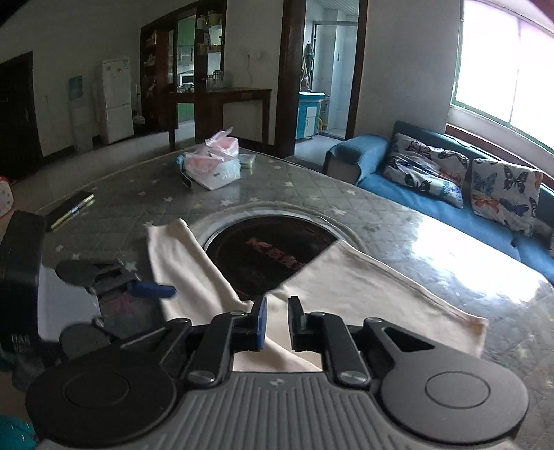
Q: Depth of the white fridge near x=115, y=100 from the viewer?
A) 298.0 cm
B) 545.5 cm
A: A
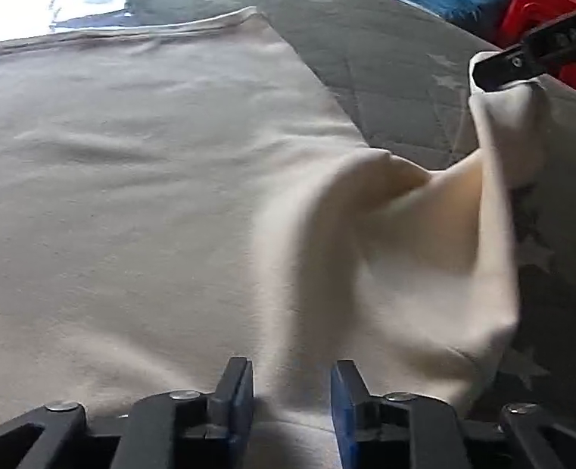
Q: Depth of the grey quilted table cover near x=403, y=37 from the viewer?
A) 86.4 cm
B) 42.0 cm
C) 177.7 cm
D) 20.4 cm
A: B
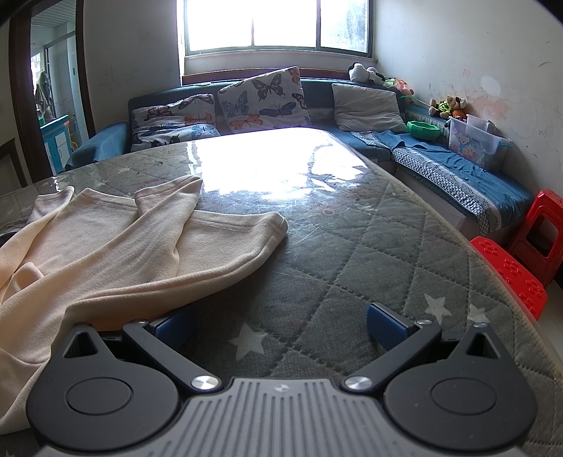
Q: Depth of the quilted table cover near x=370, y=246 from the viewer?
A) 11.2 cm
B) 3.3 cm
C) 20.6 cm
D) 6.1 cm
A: C
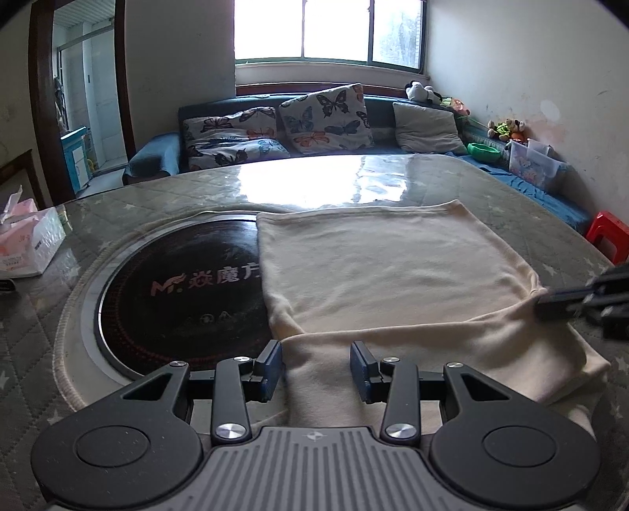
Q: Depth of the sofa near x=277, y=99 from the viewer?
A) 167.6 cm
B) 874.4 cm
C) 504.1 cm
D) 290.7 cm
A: A
